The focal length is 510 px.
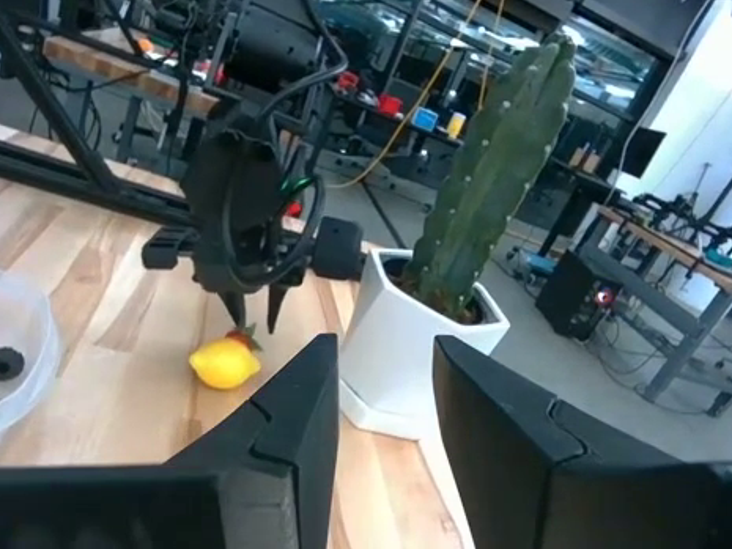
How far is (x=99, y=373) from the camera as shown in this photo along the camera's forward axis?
0.405m

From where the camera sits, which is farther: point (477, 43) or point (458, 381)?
point (477, 43)

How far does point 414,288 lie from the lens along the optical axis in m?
0.473

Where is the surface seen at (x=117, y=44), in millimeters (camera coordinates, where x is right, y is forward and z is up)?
(-824, 1656, 761)

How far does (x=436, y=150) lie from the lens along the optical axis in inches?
184.47

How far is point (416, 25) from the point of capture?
4.325 m

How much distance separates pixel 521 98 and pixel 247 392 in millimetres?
334

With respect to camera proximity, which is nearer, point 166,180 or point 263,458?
point 263,458

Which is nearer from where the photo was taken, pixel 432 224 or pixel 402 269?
pixel 432 224

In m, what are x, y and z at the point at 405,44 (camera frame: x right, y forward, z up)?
(0.333, 4.351, 1.956)

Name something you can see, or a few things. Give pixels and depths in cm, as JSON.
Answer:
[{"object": "yellow lemon", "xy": [224, 362], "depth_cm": 42.9}]

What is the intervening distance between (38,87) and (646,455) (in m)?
0.705

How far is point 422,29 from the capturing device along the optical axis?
433.8 cm

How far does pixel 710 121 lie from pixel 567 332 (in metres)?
2.615

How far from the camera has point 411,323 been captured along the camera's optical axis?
1.420 feet

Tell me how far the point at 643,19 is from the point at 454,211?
17.847ft

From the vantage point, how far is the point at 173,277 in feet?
1.892

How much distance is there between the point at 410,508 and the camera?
41.4 cm
